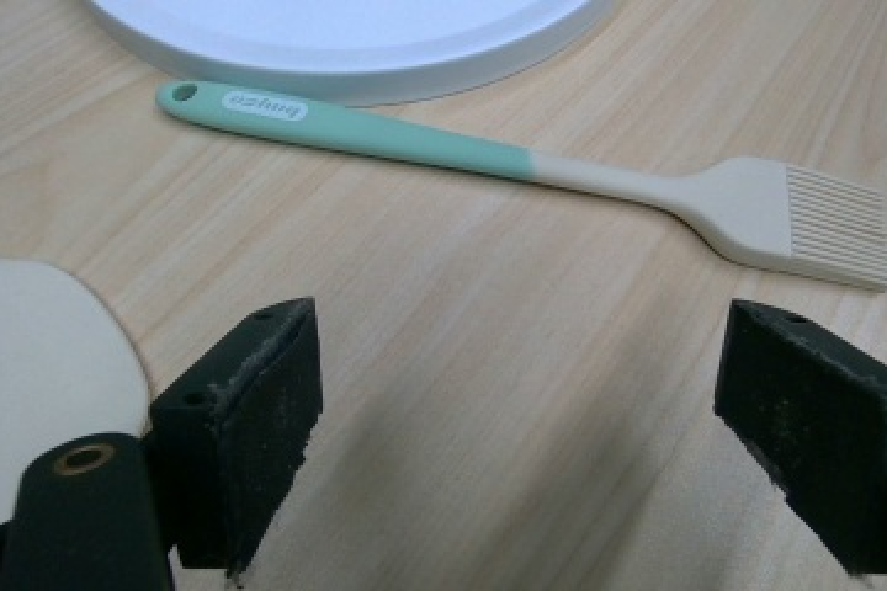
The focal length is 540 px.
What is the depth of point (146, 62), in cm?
16.2
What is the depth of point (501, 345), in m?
0.128
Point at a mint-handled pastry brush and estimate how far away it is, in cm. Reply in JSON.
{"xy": [782, 217], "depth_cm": 13.7}
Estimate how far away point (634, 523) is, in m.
0.112
